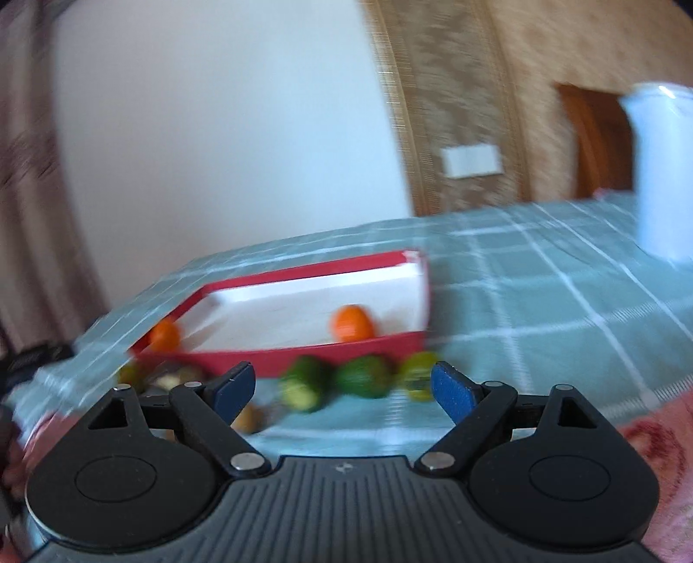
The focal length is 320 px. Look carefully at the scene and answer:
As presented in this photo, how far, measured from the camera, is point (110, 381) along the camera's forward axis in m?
0.31

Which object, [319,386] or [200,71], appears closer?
[319,386]

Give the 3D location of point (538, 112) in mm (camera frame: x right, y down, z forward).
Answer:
(662, -599, 833)

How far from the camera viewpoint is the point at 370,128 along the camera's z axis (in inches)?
35.13

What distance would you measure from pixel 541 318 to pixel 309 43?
0.99 metres

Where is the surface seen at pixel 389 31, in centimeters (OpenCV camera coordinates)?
(13.1, -73.5, 70.5)

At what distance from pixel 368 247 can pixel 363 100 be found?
580mm

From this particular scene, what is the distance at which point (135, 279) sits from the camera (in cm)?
102.8

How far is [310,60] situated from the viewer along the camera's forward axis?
809mm

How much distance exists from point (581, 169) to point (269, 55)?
1075mm

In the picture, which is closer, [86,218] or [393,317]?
[393,317]

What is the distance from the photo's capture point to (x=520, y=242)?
0.42 metres

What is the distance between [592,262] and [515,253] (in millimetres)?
112

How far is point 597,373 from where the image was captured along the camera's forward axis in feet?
0.56

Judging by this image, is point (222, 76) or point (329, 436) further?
point (222, 76)

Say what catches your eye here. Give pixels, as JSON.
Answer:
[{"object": "white kettle", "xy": [663, 169]}, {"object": "pink patterned cloth", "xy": [650, 438]}]

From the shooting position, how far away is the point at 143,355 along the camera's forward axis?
288 mm

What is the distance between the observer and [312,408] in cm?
21.5
